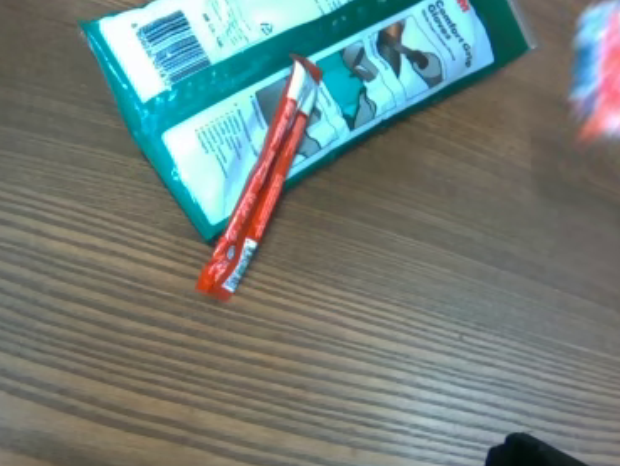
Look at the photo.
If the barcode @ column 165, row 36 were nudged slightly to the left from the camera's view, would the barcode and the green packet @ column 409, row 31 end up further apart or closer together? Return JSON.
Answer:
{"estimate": "further apart"}
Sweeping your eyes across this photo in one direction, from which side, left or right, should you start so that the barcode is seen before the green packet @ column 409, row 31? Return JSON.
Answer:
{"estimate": "left"}
